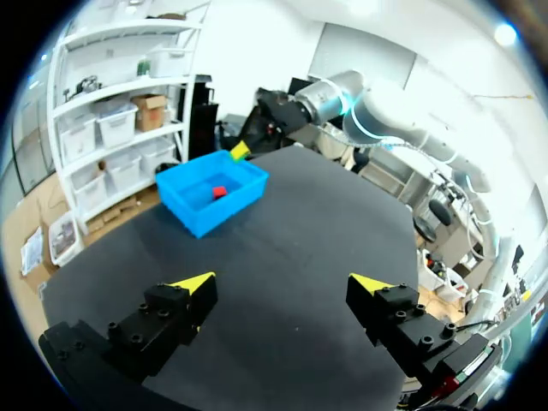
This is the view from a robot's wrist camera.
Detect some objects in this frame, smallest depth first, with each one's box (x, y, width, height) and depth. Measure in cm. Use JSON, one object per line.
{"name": "red cube", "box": [213, 186, 15, 14], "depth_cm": 40.4}
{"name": "blue plastic bin", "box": [156, 151, 113, 87], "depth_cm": 41.7}
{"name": "brown cardboard box", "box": [132, 94, 35, 38], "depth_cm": 90.4}
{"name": "white plastic basket", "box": [135, 137, 41, 40], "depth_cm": 123.9}

